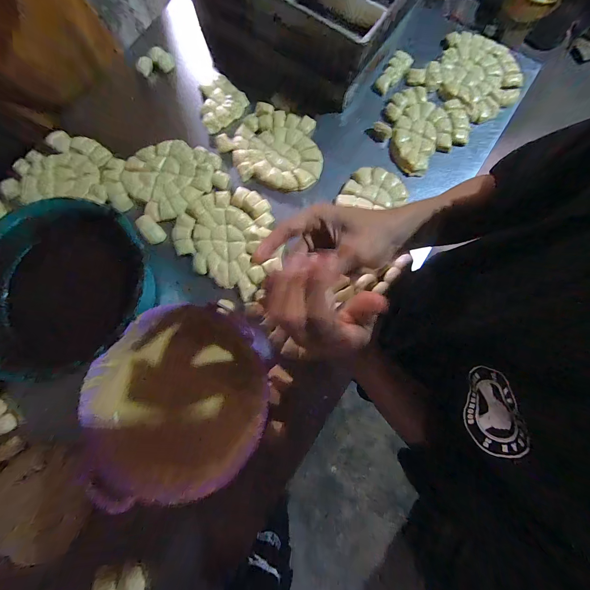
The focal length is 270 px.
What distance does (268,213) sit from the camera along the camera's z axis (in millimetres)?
590

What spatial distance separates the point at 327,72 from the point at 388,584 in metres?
1.946

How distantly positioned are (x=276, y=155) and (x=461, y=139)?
1.400 feet

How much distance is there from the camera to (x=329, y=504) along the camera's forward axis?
1.387 meters

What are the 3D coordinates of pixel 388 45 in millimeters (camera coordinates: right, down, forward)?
(218, -581, 628)

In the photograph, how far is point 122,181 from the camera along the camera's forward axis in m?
0.597

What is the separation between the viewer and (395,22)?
58.7 cm

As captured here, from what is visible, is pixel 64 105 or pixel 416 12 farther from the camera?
pixel 64 105

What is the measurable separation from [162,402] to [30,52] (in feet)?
2.609

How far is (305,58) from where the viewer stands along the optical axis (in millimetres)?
583

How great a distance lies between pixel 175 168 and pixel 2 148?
2.334 ft

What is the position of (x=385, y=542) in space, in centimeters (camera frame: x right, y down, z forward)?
(44.1, 120.6, 131.7)

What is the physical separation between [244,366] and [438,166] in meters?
0.608

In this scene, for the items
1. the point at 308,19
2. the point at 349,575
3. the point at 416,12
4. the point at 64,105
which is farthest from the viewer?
the point at 349,575

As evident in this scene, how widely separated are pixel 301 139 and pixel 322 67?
0.516ft

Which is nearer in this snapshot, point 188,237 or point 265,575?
point 188,237

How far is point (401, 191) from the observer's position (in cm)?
59.5

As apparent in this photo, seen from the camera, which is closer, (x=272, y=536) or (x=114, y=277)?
(x=114, y=277)

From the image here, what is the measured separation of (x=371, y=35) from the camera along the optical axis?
494 mm

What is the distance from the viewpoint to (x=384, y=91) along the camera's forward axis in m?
0.654

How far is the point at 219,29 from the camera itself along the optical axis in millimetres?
654

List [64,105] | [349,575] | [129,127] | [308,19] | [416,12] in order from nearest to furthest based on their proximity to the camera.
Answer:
[308,19] → [416,12] → [64,105] → [129,127] → [349,575]

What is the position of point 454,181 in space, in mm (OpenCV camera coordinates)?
(362, -259, 613)
